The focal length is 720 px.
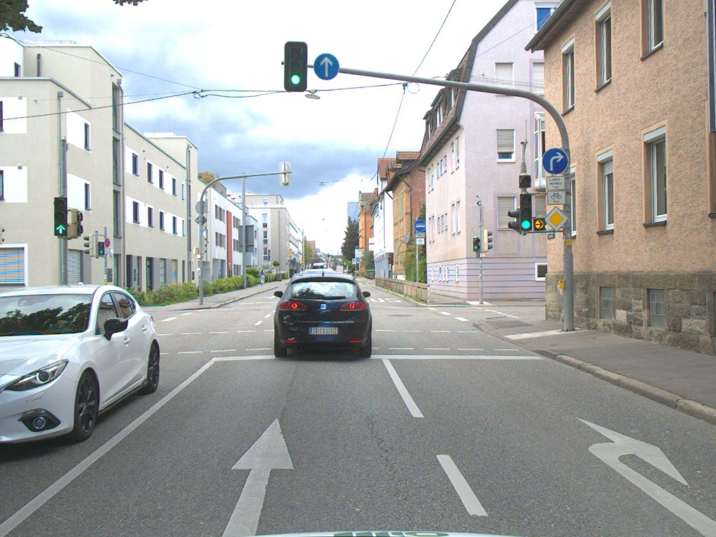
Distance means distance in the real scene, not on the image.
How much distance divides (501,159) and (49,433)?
27.5 m

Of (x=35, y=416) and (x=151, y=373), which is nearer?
(x=35, y=416)

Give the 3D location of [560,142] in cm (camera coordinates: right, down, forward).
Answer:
(527, -315, 1887)

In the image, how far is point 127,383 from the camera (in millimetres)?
8119

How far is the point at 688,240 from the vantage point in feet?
39.7

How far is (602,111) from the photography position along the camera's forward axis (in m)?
15.8

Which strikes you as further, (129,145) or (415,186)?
(415,186)

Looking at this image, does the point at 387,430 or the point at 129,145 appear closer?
the point at 387,430

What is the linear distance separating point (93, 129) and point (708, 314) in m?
32.5

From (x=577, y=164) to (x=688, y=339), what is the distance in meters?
6.03

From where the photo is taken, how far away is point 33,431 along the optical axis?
6.41 meters

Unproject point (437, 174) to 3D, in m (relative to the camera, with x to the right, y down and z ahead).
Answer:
(4.41, -4.98, 40.22)

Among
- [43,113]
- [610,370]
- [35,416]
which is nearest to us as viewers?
[35,416]

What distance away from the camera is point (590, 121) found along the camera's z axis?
1659cm

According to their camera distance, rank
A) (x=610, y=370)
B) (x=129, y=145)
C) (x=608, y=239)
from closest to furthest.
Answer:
1. (x=610, y=370)
2. (x=608, y=239)
3. (x=129, y=145)

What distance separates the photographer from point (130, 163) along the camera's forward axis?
143 ft

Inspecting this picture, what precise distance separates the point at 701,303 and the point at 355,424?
279 inches

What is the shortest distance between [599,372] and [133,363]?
6.63 meters

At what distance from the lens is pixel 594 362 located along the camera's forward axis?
1134 centimetres

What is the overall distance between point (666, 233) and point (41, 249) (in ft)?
87.0

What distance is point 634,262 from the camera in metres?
14.3

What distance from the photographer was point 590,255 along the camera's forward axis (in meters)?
16.7

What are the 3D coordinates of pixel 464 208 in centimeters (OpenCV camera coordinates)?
(476, -253, 3221)
